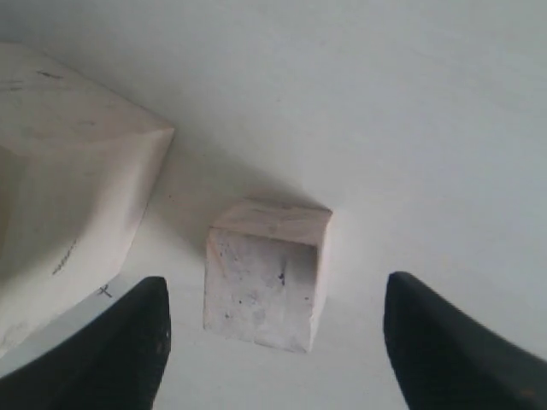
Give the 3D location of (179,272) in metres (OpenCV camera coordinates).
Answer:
(-0.043, 0.039, 0.194)

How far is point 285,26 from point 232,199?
7.1 cm

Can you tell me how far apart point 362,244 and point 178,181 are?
0.271 ft

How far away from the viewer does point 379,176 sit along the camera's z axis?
0.524ft

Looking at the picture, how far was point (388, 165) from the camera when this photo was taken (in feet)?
0.518

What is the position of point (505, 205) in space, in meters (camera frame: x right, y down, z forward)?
(0.083, 0.006, 0.150)

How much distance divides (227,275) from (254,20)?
0.094 m

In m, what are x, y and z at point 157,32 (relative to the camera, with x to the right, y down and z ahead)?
(-0.046, -0.062, 0.170)

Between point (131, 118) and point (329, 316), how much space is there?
11.4cm

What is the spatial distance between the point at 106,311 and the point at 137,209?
0.310 feet

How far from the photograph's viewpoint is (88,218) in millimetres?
150

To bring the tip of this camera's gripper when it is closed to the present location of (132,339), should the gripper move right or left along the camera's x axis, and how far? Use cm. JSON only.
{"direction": "left", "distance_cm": 3.2}

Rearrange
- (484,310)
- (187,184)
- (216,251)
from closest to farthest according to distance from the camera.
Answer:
(216,251), (484,310), (187,184)

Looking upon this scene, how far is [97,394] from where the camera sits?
0.247 feet

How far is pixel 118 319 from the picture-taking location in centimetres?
9.1

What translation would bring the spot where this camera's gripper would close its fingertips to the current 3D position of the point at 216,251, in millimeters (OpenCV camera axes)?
(-20, -12, 21)

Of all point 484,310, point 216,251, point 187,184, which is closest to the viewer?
point 216,251

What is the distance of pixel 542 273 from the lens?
0.152m

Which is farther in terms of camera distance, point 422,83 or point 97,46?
point 97,46

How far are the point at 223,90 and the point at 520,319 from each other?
0.467 feet

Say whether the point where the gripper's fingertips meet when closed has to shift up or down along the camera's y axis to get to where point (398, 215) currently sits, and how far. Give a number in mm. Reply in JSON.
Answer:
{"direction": "up", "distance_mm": 23}

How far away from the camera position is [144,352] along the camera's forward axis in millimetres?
99

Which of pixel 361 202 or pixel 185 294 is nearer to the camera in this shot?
pixel 361 202

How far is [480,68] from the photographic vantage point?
0.468 ft

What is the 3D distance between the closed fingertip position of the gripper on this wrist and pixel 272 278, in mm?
18

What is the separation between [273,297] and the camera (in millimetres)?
139

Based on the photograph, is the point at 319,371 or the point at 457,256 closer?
the point at 457,256
